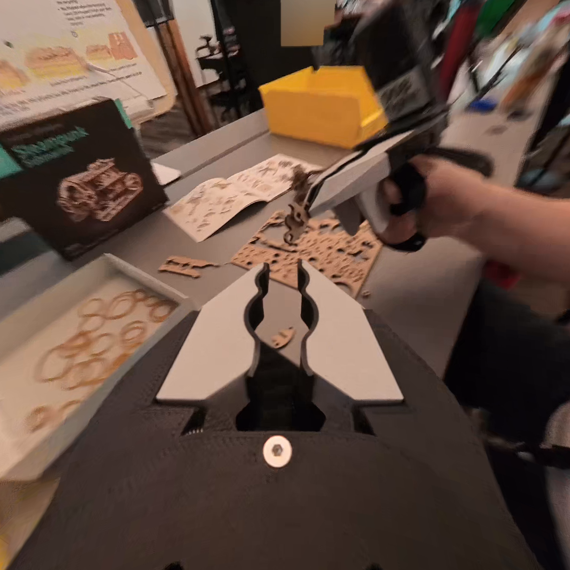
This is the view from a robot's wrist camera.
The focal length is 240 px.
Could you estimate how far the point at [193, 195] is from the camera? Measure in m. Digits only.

0.454

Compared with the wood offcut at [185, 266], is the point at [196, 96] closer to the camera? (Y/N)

N.

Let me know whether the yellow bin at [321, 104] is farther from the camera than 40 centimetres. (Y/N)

Y.

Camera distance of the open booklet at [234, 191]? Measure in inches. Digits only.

17.4

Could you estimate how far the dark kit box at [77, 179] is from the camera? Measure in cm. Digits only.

34.3

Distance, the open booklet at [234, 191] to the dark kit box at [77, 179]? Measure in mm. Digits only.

229

